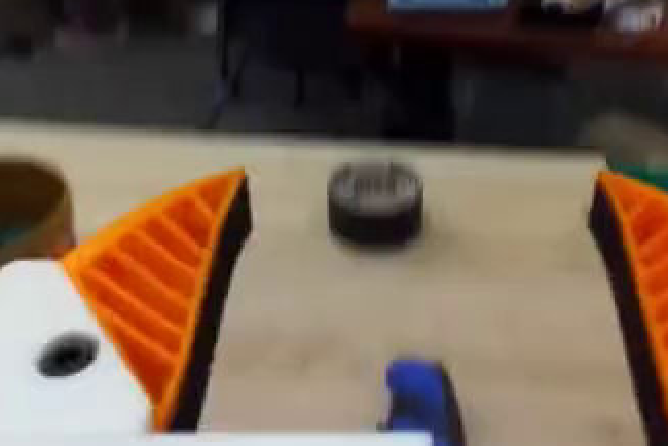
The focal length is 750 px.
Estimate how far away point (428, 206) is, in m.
0.718
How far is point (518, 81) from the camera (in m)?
2.964
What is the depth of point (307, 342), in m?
0.568
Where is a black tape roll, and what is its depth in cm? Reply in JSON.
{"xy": [377, 188], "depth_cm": 66.6}
